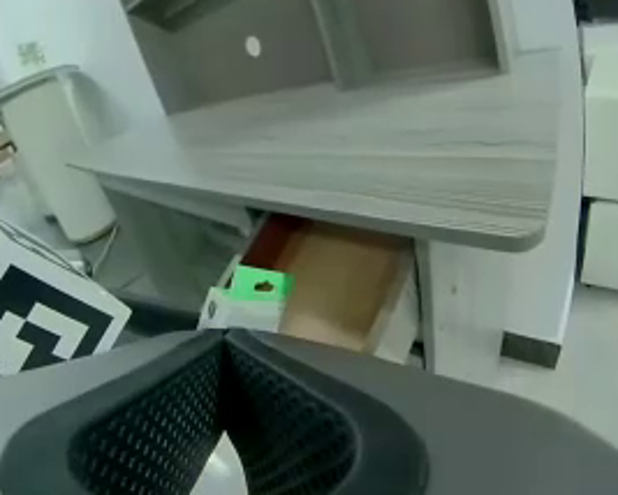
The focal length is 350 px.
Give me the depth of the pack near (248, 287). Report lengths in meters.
0.264
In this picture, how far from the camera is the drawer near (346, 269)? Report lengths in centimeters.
39.2
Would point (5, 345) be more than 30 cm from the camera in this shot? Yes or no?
no
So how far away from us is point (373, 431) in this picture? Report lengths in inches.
2.6
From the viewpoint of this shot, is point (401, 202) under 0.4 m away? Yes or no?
yes
